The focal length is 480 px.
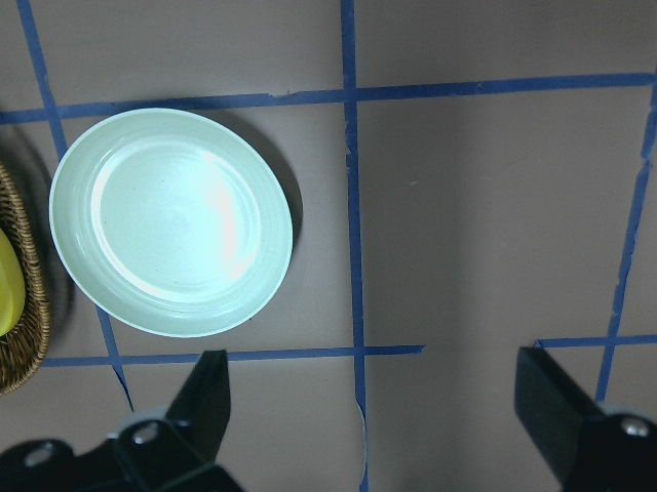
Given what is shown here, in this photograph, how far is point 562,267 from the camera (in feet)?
1.392

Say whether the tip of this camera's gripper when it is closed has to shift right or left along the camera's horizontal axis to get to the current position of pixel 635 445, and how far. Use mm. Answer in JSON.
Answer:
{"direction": "right", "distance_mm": 47}

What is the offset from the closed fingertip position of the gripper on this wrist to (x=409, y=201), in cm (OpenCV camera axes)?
(4.9, -7.5, 24.5)

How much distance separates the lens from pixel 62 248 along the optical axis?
394 mm

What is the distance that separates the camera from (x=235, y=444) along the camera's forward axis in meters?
0.506

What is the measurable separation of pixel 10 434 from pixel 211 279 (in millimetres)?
301

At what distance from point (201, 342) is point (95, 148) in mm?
198

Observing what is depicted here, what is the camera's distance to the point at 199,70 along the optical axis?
367mm

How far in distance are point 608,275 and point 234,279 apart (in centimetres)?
33.2

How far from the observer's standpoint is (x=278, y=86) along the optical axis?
371 mm

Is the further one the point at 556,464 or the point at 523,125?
the point at 523,125

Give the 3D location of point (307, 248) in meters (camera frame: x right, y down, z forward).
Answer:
(-0.026, 0.003, 0.421)

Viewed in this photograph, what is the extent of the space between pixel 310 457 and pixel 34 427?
292 millimetres

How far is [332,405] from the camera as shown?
0.484m

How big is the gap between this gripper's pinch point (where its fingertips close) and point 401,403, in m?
0.349

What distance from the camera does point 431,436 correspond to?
498 millimetres

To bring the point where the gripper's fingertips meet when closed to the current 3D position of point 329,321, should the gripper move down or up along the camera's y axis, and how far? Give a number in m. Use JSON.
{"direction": "down", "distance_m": 0.033}

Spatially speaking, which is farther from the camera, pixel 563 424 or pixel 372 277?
pixel 372 277

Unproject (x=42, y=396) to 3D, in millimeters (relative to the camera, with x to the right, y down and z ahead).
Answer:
(-299, 154, 485)

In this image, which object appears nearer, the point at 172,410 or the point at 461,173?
the point at 172,410

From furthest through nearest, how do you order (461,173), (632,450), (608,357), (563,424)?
(608,357) > (461,173) > (563,424) > (632,450)

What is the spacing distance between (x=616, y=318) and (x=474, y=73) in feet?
0.865

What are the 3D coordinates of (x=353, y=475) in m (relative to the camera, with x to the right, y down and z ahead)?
(0.018, 0.250, 0.520)

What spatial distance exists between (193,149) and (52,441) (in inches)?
12.25

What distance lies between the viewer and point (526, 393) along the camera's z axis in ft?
0.450

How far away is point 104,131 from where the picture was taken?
36.5cm

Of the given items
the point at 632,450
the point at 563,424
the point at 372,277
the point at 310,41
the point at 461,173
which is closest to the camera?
the point at 632,450
